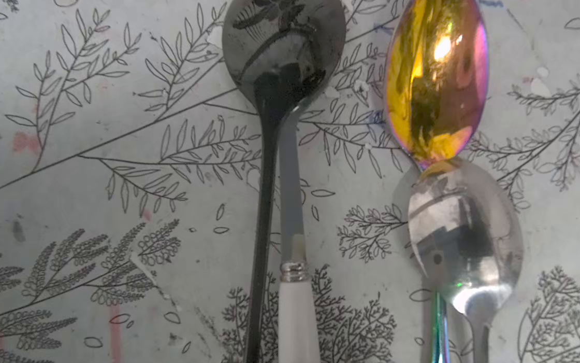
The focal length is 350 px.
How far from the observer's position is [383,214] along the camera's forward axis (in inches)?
4.50

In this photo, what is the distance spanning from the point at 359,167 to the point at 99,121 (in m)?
0.087

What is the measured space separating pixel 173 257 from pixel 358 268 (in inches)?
2.35

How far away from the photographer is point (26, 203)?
0.120m

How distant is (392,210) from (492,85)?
2.19 inches

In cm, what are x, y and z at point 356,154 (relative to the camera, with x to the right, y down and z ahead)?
(2.3, -0.8, 11.8)

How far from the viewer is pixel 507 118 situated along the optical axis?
11.9cm

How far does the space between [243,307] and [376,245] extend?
47 millimetres

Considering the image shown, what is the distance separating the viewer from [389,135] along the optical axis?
11.9 centimetres

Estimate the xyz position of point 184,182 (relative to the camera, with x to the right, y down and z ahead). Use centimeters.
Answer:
(-3.4, 0.1, 11.9)

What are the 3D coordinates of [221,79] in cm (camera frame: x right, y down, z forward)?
(-2.2, -3.1, 12.5)

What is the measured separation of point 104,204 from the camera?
0.119 metres

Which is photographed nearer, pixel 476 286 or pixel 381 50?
pixel 476 286

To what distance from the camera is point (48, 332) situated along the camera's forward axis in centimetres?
11.2

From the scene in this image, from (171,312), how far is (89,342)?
26 millimetres

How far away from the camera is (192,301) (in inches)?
4.40

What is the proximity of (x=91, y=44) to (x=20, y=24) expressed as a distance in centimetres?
2.3

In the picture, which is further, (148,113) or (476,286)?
(148,113)

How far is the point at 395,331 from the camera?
10.7cm

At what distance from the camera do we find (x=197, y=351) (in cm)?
10.9
